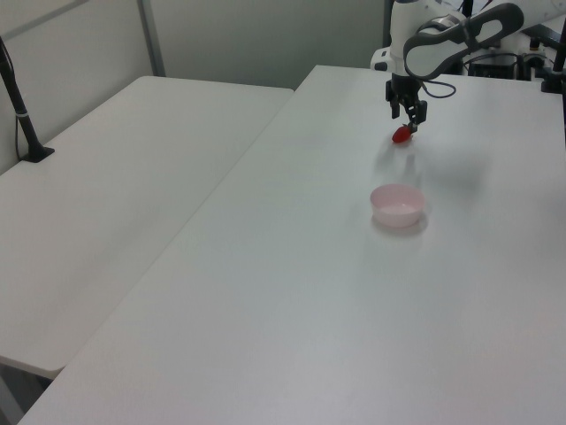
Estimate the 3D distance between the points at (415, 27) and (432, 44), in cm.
11.6
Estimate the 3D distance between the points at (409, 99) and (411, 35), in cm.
18.0
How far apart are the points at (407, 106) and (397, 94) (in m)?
0.04
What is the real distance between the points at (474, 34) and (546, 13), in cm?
12.6
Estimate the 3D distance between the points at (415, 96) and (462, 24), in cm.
29.4
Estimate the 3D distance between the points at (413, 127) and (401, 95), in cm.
9.0
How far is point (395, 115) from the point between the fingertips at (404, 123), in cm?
3.8
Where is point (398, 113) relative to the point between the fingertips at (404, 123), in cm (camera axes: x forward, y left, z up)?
2.1, 1.2, 3.0
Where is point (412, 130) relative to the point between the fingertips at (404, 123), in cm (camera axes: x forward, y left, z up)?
-3.7, -1.2, -2.5
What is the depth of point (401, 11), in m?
1.18
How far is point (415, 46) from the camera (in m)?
1.12
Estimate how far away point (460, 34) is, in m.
1.06
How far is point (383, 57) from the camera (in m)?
1.29
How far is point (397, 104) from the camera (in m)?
1.44
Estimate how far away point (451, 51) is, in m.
1.09
